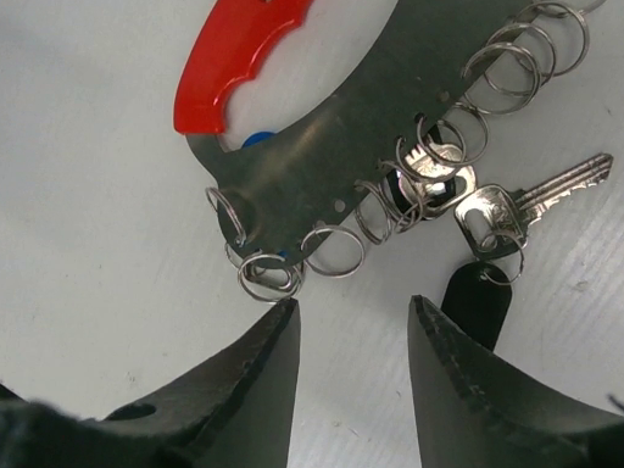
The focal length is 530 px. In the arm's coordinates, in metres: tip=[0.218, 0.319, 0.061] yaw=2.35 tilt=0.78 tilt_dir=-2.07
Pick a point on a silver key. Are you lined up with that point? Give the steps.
Silver key: at (513, 210)
Spot straight below the gripper: (388, 277)
Offset right in the picture ~ 0.042 m
Offset up in the picture ~ 0.026 m
Picture right, in the arm's axes = (cos(yaw), sin(yaw)) = (cos(2.35), sin(2.35)) = (-0.703, 0.711)
Picture up, in the arm's axes = (-sin(yaw), cos(yaw)) = (-0.711, -0.703)
Move = offset right * picture right + offset up * picture up = 0.042 * (-0.703, 0.711) + 0.026 * (-0.711, -0.703) = (-0.048, 0.012) m
Target = tip + move = (0.218, 0.319) + (-0.048, 0.012) = (0.170, 0.331) m
Distance to move = sqrt((-0.048)**2 + 0.012**2) = 0.049 m
Lined up (within 0.02 m)? 0.049 >= 0.02, so no
